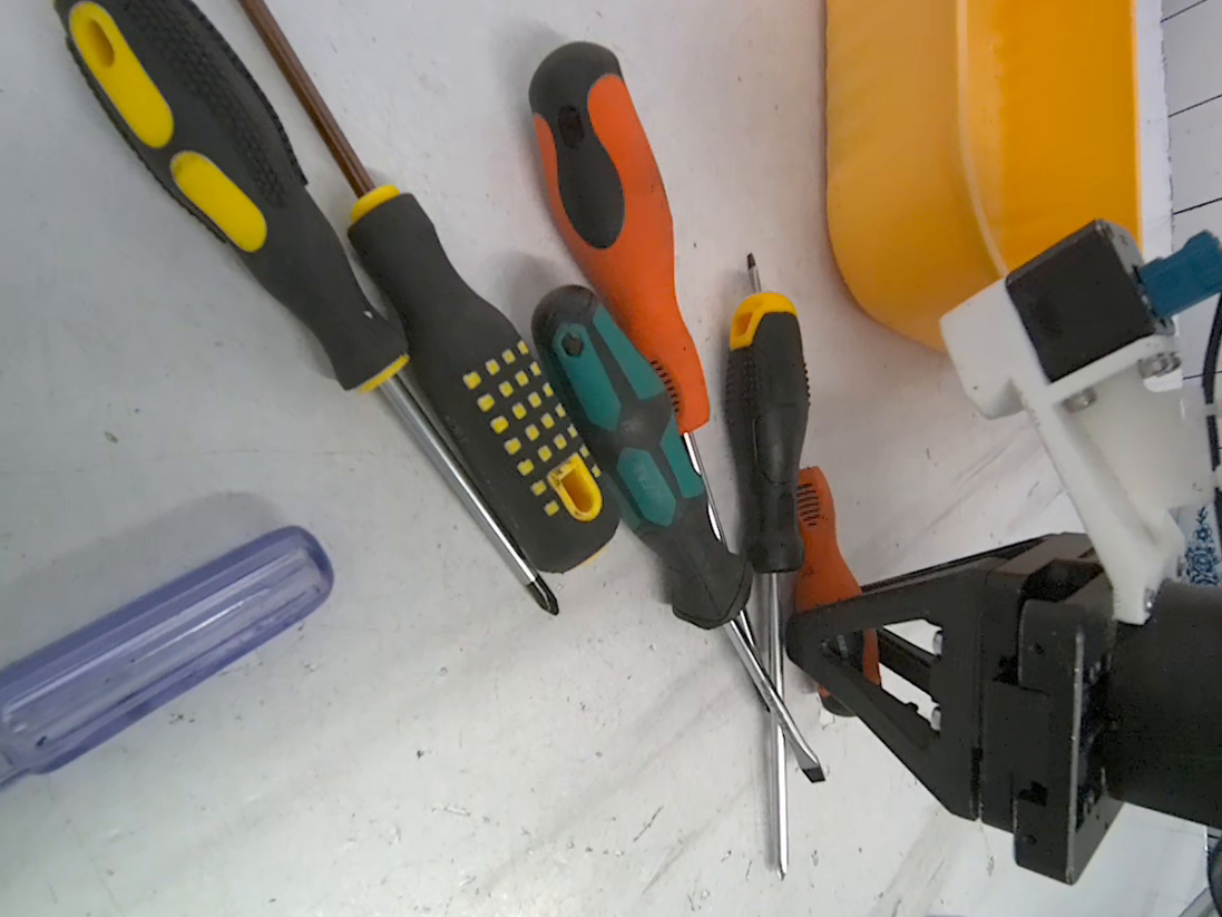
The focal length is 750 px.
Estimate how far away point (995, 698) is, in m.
0.19
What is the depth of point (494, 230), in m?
0.20
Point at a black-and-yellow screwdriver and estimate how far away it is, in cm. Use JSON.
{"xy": [186, 104], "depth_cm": 13.6}
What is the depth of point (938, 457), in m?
0.35
